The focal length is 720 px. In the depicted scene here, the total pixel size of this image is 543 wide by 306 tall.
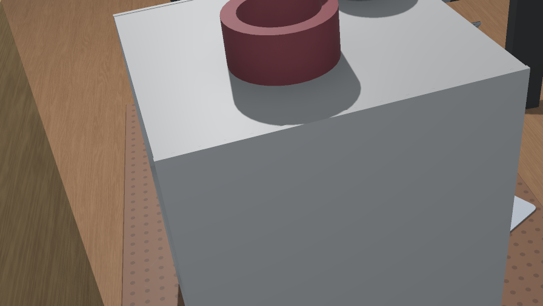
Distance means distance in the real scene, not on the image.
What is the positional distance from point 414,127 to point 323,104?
0.079 meters

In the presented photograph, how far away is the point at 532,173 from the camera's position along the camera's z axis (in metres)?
2.267

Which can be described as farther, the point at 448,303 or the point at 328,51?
the point at 448,303

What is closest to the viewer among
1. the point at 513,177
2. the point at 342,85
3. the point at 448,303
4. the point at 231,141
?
the point at 231,141

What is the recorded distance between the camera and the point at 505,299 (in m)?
0.928

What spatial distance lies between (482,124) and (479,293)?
0.701ft

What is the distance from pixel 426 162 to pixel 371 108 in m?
0.085

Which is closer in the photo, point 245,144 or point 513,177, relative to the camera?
point 245,144

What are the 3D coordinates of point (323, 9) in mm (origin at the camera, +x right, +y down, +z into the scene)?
(45, -124, 620)

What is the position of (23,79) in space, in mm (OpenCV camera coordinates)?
(-464, -138, 1346)

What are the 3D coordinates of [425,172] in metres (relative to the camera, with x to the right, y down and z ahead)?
(0.135, 0.017, 0.629)

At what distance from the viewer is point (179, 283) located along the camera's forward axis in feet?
3.297

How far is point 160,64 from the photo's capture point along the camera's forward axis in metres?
0.671

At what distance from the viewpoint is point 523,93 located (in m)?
0.612

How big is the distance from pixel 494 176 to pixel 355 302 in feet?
0.582

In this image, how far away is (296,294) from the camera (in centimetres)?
66.5

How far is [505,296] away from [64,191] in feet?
3.140

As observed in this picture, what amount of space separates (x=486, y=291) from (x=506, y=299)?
205mm

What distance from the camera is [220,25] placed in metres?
0.727

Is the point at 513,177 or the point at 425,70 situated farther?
the point at 513,177

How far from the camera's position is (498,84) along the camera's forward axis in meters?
0.598

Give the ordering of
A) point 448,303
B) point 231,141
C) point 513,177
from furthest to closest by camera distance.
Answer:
1. point 448,303
2. point 513,177
3. point 231,141

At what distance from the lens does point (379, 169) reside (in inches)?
24.08
